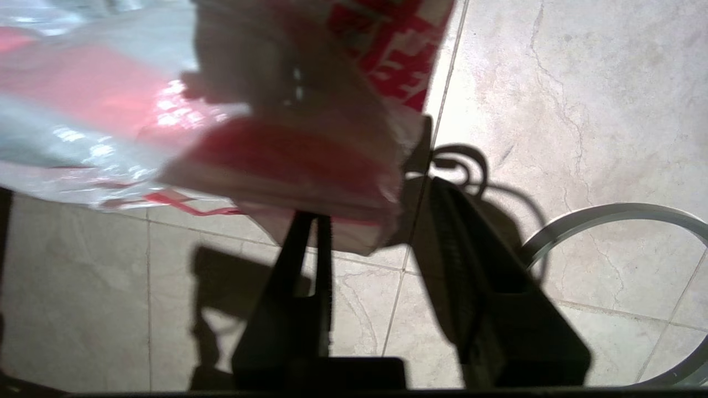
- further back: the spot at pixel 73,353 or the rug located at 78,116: Rug not found
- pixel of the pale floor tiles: 552,88
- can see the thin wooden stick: No
